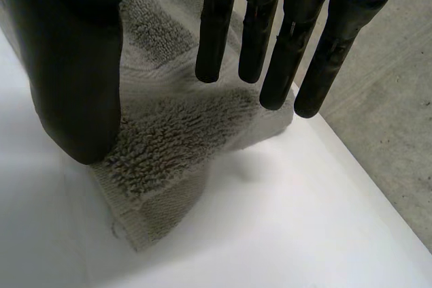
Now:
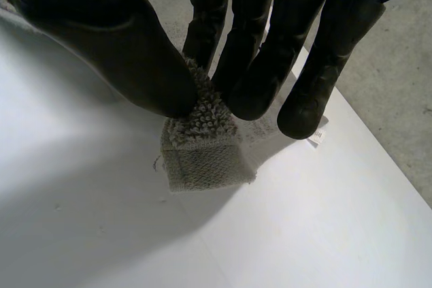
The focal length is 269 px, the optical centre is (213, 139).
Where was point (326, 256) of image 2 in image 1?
out of view
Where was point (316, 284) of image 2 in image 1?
out of view
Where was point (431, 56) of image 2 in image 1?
out of view
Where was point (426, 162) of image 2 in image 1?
out of view
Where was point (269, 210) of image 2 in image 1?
out of view
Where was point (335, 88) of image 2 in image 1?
[415, 235]
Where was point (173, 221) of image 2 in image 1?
out of view
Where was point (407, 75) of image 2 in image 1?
out of view
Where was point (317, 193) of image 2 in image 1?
out of view
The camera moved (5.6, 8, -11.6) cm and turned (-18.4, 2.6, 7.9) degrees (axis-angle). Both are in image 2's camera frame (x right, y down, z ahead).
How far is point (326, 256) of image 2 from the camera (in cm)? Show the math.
Match in image 1: out of view, so can't triangulate
Depth by eye ≈ 24.9 cm
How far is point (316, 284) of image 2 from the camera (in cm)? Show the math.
Match in image 1: out of view, so can't triangulate
Depth by eye ≈ 22.0 cm
